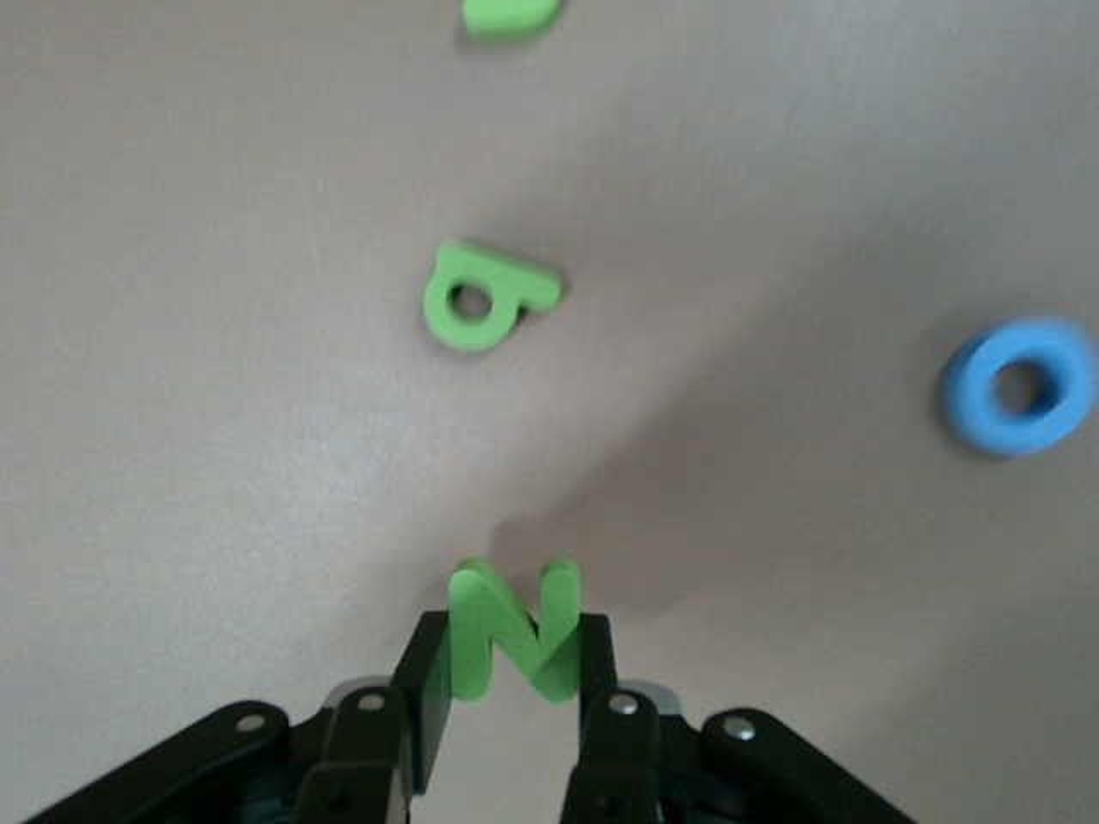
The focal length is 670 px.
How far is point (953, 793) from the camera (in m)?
0.188
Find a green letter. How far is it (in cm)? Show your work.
Pixel: (486, 610)
Endpoints: (451, 628), (576, 631)
Size in pixels = sqrt((576 - 451)^2 + (631 - 628)^2) = 125 px
Physical size ≈ 2.9 cm
Distance = focal length * physical size / size in pixels = 670 * 2.9 / 125 = 15.5 cm
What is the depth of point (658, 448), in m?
0.179
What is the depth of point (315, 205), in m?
0.173
